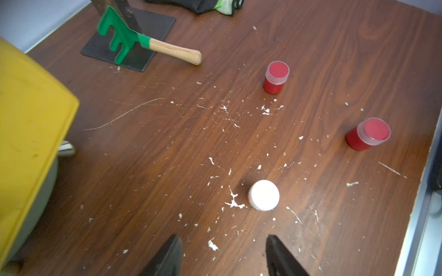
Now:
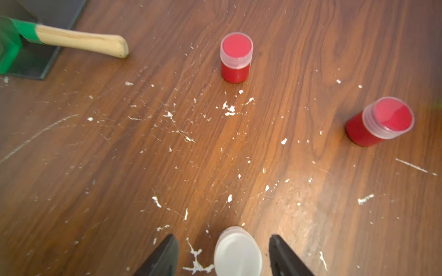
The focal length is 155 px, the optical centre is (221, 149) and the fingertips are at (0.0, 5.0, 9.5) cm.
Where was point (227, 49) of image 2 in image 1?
[271, 70]
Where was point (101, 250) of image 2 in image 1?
[174, 183]
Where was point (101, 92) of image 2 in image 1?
[180, 86]
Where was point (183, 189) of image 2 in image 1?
[229, 156]
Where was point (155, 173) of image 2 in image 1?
[212, 143]
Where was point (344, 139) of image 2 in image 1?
[343, 143]
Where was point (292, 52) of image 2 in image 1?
[316, 78]
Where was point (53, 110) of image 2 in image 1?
[148, 93]
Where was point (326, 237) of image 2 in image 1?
[320, 202]
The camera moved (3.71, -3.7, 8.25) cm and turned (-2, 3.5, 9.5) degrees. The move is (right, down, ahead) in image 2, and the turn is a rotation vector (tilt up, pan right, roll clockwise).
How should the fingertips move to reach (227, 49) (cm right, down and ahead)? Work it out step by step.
Same point in image 1: (271, 70)
Lens distortion: small
Corrected for the turn = (271, 70) rotated by (2, -3.5, -9.5) degrees = (248, 58)
Parallax in x = 248 - 227 = 21 px
Pixels from centre = 248 - 221 = 27 px
Depth = (focal length × move right - pixels from centre × move ahead) / parallax = (155 × 3.71 - 27 × 8.25) / 21 = (575.05 - 222.75) / 21 = 352.3 / 21 = 16.8 cm
Right of the camera ≈ 0.6 cm
Down from the camera ≈ -10.2 cm
From the fingertips = (right, down, depth) - fingertips = (0.6, -10.2, 16.8) - (0.0, 5.0, 9.5) = (0.6, -15.2, 7.3) cm
Would closing now pinch that exact spot? no
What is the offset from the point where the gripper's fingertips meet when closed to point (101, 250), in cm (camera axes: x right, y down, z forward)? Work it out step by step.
Same point in image 1: (174, 183)
Lens distortion: small
Corrected for the turn = (174, 183) rotated by (2, -3.5, -9.5) degrees = (170, 186)
Parallax in x = 170 - 101 = 69 px
Pixels from centre = 170 - 221 = -51 px
Depth = (focal length × move right - pixels from centre × move ahead) / parallax = (155 × 3.71 - (-51) × 8.25) / 69 = (575.05 - (-420.75)) / 69 = 995.8 / 69 = 14.4 cm
Right of the camera ≈ -11.2 cm
Down from the camera ≈ 8.7 cm
From the fingertips = (right, down, depth) - fingertips = (-11.2, 8.7, 14.4) - (0.0, 5.0, 9.5) = (-11.2, 3.7, 4.9) cm
Would closing now pinch that exact spot? no
